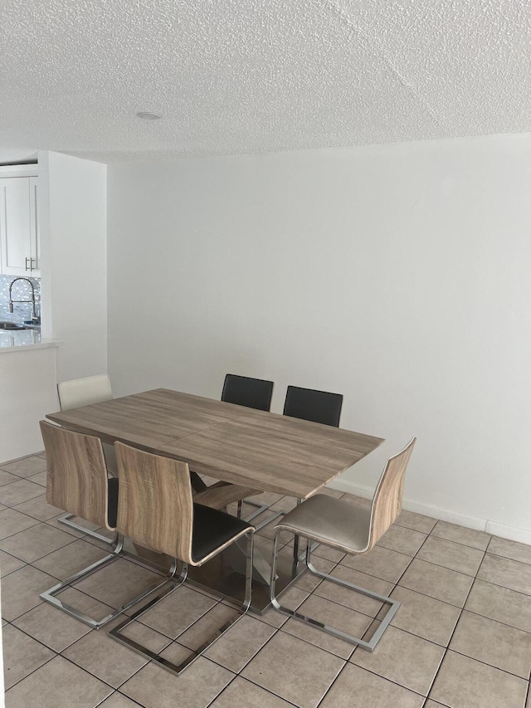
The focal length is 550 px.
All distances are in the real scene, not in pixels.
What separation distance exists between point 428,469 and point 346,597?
128cm

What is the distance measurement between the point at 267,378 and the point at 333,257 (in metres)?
1.11

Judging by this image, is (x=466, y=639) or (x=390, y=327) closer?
(x=466, y=639)

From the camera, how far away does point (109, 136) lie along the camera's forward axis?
3.82 meters

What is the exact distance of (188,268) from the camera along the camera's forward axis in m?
4.71

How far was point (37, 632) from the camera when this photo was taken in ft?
7.94

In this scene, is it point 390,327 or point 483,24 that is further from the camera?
point 390,327

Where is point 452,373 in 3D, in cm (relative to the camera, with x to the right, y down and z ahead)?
(124, 13, 362)

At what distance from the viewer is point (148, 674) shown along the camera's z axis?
87.0 inches

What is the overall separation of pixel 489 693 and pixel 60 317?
13.5 feet

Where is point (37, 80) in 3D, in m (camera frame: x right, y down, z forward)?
(-1.09, -1.31, 2.60)

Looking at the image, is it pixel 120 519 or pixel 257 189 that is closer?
pixel 120 519

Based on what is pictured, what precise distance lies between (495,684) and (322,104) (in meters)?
2.79

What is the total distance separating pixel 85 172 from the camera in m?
4.85

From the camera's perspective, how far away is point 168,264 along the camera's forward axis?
4832 mm

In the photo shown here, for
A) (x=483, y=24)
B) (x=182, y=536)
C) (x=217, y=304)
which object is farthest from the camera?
(x=217, y=304)

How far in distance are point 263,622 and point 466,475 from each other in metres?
1.79

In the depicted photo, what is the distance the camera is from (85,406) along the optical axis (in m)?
3.39

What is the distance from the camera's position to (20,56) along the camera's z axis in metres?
2.29

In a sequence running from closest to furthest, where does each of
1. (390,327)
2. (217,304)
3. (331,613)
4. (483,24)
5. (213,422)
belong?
(483,24) → (331,613) → (213,422) → (390,327) → (217,304)

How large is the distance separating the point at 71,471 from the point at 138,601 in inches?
28.5

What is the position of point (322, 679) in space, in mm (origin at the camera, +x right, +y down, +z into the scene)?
(232, 1329, 2227)

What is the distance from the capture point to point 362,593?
284cm
